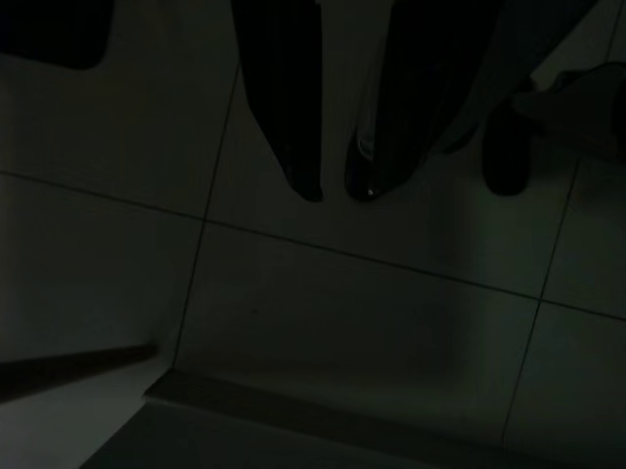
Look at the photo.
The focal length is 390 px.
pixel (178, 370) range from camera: 26.6in.
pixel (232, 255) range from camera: 25.6in.
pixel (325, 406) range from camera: 25.9in.
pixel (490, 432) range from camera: 26.1in.
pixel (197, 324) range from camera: 26.1in.
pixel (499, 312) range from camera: 25.4in.
